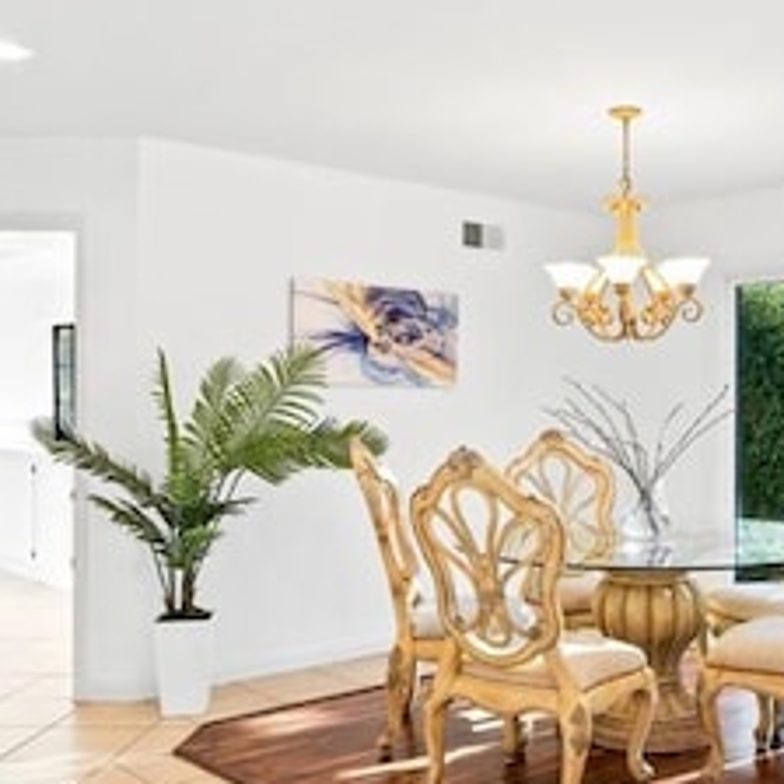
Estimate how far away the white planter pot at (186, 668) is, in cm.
437.5
